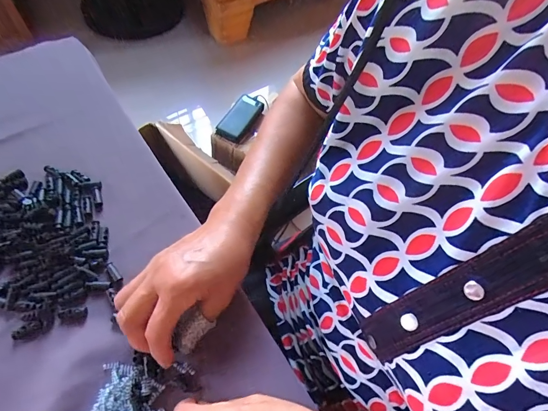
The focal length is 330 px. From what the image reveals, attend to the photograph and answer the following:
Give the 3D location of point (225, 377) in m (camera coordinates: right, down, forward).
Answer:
(-0.044, 0.158, 0.302)

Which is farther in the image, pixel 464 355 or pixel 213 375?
pixel 213 375

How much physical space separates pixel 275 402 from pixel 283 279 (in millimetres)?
187

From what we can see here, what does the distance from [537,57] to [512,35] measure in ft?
0.075

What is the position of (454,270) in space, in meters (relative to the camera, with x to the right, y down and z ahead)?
(0.104, 0.037, 0.190)

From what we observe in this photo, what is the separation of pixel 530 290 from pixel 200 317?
0.775 feet

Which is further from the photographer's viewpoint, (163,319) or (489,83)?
(163,319)

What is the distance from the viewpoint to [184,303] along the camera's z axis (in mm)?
264

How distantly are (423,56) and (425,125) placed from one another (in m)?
0.041

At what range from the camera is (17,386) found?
288mm

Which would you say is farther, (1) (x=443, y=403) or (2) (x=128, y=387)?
(2) (x=128, y=387)

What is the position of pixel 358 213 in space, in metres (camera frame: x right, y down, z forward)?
(0.060, 0.006, 0.235)

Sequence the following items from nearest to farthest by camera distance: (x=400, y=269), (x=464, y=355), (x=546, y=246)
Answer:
(x=546, y=246), (x=464, y=355), (x=400, y=269)

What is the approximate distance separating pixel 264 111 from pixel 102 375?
2.669 feet

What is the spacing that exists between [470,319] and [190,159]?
2.614 ft

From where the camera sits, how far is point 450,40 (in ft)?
0.614

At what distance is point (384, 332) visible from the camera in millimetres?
221

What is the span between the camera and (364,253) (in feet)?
0.761

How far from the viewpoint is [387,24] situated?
0.699ft

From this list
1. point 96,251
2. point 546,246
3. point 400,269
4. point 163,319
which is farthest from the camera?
point 96,251

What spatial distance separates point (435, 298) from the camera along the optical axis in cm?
19.6

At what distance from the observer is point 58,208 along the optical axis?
36.9cm

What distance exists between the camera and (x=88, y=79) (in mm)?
550
